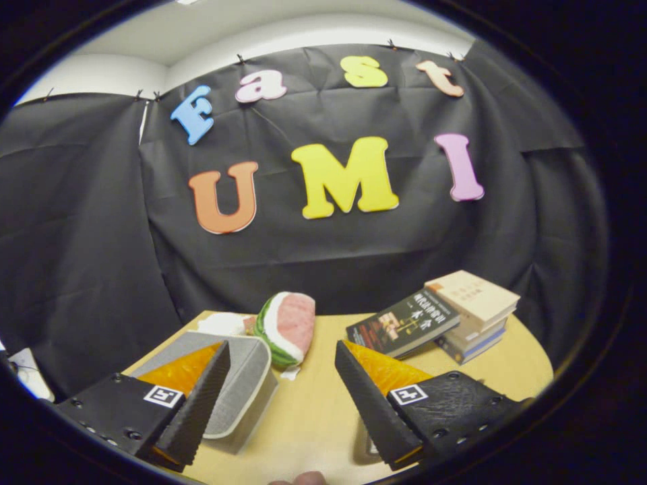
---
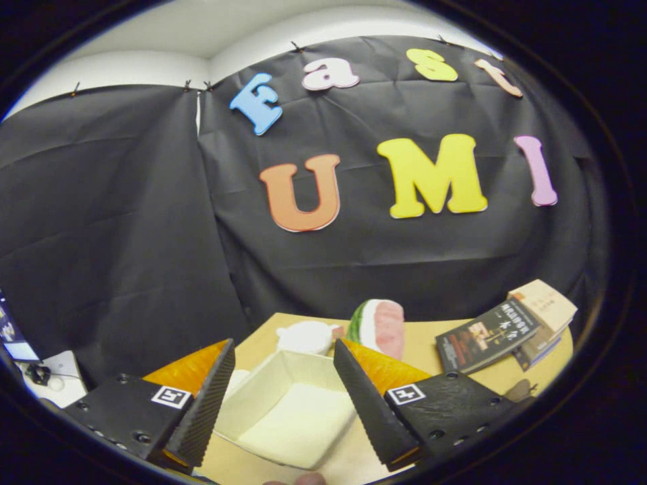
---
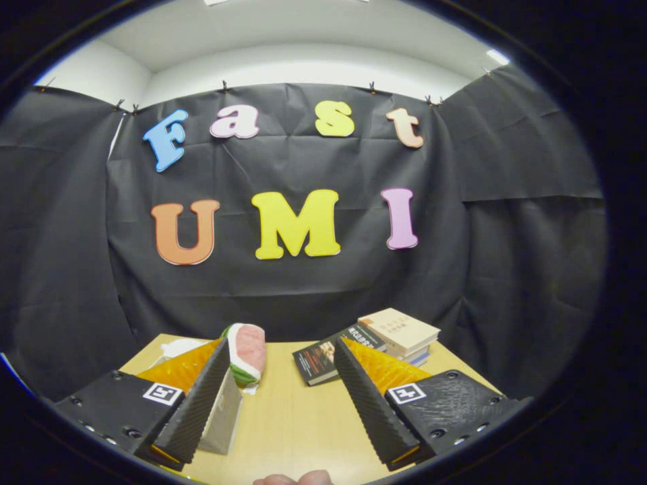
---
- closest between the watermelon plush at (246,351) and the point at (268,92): The watermelon plush at (246,351).
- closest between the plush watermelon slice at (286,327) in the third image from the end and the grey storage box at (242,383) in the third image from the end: The grey storage box.
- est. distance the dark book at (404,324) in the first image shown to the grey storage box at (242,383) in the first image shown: 393 mm.
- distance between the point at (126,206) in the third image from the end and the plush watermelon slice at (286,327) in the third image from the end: 952 mm.
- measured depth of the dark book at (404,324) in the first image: 476 mm.
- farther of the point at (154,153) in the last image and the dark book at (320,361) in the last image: The point at (154,153) in the last image.
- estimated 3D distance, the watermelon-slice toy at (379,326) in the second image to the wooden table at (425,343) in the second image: 212 mm.
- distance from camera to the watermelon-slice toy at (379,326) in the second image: 457 mm.
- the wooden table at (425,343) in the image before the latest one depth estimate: 513 mm.
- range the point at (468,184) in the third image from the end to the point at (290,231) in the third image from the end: 752 mm.
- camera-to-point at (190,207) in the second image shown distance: 810 mm.
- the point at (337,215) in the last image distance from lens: 902 mm.
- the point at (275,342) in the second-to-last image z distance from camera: 642 mm.
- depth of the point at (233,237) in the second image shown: 926 mm.
